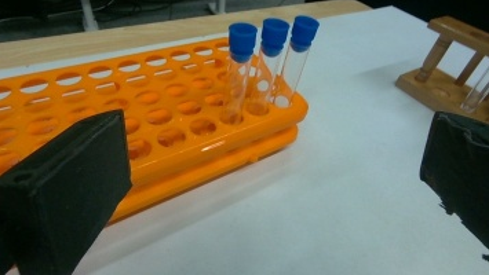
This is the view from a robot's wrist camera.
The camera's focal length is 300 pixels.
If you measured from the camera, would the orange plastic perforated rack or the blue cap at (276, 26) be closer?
The blue cap.
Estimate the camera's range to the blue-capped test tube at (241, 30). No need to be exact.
0.17 meters.
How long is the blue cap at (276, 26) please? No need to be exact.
0.02 meters.
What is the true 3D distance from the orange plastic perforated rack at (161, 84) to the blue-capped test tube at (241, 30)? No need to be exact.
0.09 meters.
